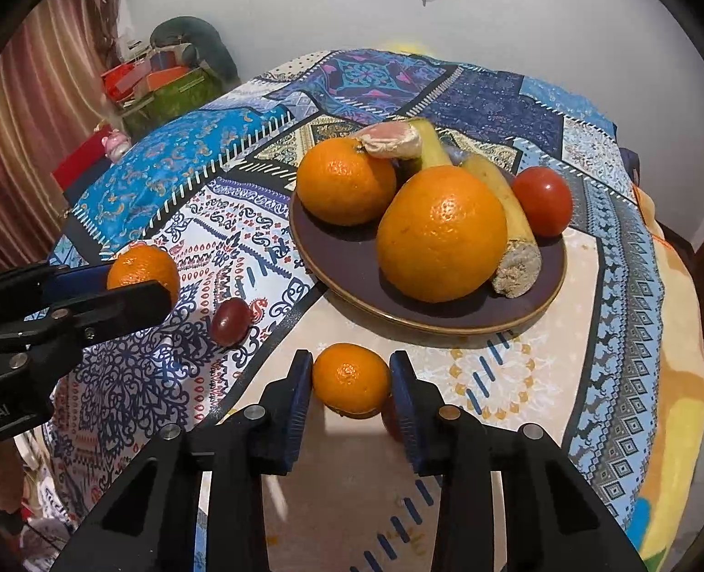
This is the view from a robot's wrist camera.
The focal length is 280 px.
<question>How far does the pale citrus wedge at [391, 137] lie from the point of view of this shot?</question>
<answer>13.5 centimetres.</answer>
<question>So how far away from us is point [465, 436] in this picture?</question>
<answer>I'd say 6.5 centimetres.</answer>
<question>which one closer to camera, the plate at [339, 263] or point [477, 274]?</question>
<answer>Should be point [477, 274].</answer>
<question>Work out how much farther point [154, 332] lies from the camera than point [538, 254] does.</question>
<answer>Roughly 2.3 centimetres farther from the camera.</answer>
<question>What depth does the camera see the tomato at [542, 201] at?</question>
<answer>14.5 centimetres, roughly.</answer>
